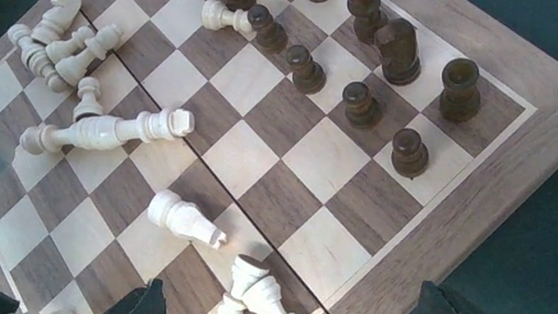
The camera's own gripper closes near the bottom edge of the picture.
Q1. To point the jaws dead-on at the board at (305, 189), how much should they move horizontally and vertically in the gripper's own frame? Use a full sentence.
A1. The alignment correction needed for the board at (305, 189) in the gripper frame is 8 millimetres to the right and 47 millimetres down.

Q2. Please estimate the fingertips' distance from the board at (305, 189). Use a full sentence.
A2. The gap from the gripper tips to the board at (305, 189) is around 130 millimetres.

